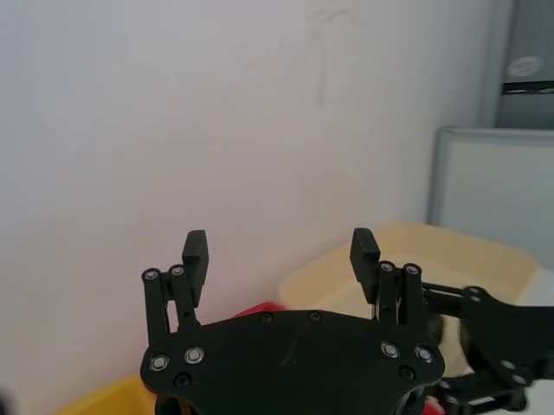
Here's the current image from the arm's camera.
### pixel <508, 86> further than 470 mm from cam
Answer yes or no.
Yes

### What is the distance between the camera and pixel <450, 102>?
Roughly 85.2 cm

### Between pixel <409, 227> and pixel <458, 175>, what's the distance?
Roughly 22.9 cm

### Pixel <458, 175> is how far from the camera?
Roughly 80.3 cm

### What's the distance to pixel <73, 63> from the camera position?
Roughly 29.6 cm

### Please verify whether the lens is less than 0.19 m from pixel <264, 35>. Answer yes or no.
No

